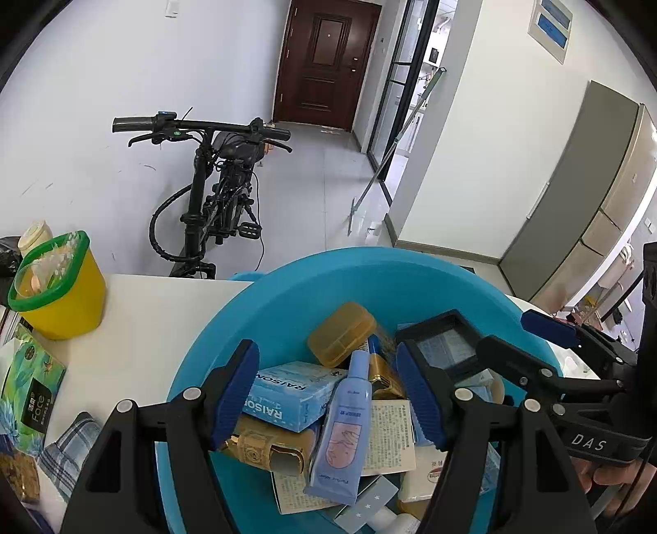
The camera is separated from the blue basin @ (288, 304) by 19.3 cm.
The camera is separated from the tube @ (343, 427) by 14.6 cm.
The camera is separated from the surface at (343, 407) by 15.5 cm.
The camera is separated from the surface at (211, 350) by 14.0 cm.
